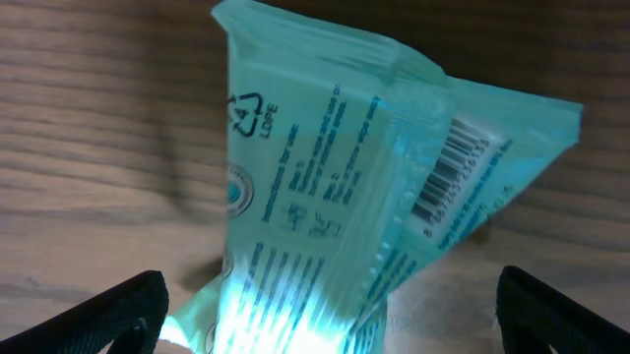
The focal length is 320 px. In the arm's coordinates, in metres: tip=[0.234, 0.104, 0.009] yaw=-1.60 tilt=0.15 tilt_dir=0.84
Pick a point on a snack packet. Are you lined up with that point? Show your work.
Snack packet: at (340, 102)
Spot straight below the gripper: (321, 249)
Offset right in the picture ≈ 0.006 m
Offset up in the picture ≈ 0.056 m
Picture right, in the arm's axes = (cos(yaw), sin(yaw)) = (cos(-1.60), sin(-1.60)) = (-0.029, -1.000)
Picture up, in the arm's axes = (-sin(yaw), cos(yaw)) = (1.000, -0.029)
Move = offset right * picture right + offset up * picture up = 0.006 * (-0.029, -1.000) + 0.056 * (1.000, -0.029) = (0.056, -0.008) m
Target = tip + move = (0.234, 0.104) + (0.056, -0.008) = (0.290, 0.096) m
Distance to move = sqrt(0.056^2 + (-0.008)^2) = 0.057 m
Lined up (within 0.02 m)? 0.057 >= 0.02, so no
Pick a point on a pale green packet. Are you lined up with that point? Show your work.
Pale green packet: at (515, 128)
Spot straight below the gripper: (321, 249)
Offset right in the picture ≈ 0.045 m
Offset up in the picture ≈ 0.051 m
Picture right, in the arm's axes = (cos(yaw), sin(yaw)) = (cos(-1.60), sin(-1.60)) = (-0.029, -1.000)
Picture up, in the arm's axes = (-sin(yaw), cos(yaw)) = (1.000, -0.029)
Move = offset right * picture right + offset up * picture up = 0.045 * (-0.029, -1.000) + 0.051 * (1.000, -0.029) = (0.050, -0.046) m
Target = tip + move = (0.234, 0.104) + (0.050, -0.046) = (0.284, 0.058) m
Distance to move = sqrt(0.050^2 + (-0.046)^2) = 0.068 m
Lined up (within 0.02 m)? 0.068 >= 0.02, so no
